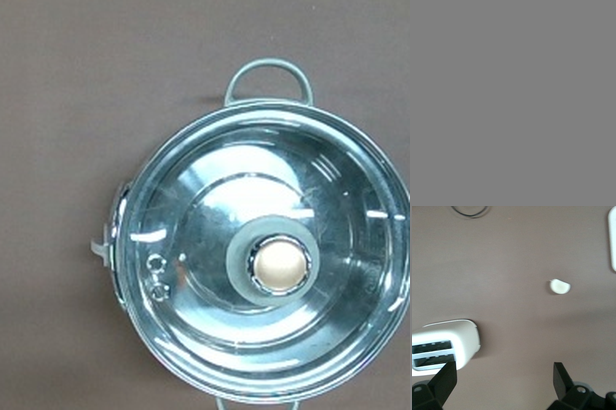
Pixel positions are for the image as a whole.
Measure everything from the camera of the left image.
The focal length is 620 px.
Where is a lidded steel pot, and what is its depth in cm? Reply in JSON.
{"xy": [267, 265], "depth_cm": 44.7}
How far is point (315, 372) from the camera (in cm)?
52.2
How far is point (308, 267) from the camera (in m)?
0.450
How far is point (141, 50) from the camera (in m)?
0.606
